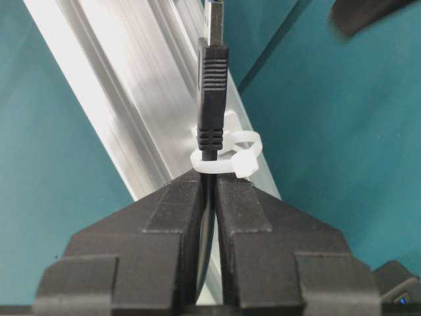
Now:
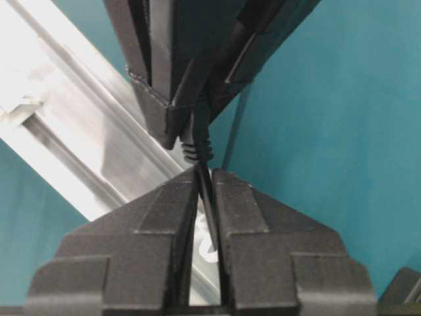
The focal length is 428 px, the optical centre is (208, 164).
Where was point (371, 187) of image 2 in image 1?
[399, 165]
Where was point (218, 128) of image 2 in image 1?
[257, 31]
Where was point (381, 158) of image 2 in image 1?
out of view
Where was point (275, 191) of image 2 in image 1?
[293, 131]
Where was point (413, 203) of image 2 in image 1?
out of view
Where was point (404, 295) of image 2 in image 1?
[383, 289]
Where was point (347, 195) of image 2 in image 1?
[369, 164]
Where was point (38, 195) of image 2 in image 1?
[19, 32]
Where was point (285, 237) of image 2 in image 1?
on the gripper
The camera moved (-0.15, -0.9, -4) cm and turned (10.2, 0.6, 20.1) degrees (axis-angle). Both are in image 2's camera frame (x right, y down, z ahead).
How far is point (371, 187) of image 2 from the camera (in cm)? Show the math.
Same point in image 1: (399, 165)
Lens distortion: small
Corrected for the turn = (399, 165) rotated by (-10.2, -0.6, -20.1) degrees = (396, 175)
Shift in x = 396 - 371 = 25 px
Pixels from centre = 396 - 208 = 188 px
Depth = (focal length · move right - pixels from centre · move ahead) / shift = (428 · (-0.15) - 188 · (-4)) / 25 = (-64.2 - (-752)) / 25 = 687.8 / 25 = 27.5 cm
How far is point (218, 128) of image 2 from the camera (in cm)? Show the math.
Same point in image 1: (257, 31)
Lens distortion: small
Corrected for the turn = (257, 31) rotated by (-10.2, -0.6, -20.1) degrees = (217, 102)
Shift in y = 102 - 128 = -26 px
Pixels from centre = 102 - 164 = -62 px
Depth = (focal length · move down - pixels from centre · move ahead) / shift = (428 · (-0.9) - (-62) · (-4)) / (-26) = (-385.2 - 248) / (-26) = -633.2 / (-26) = 24.4 cm
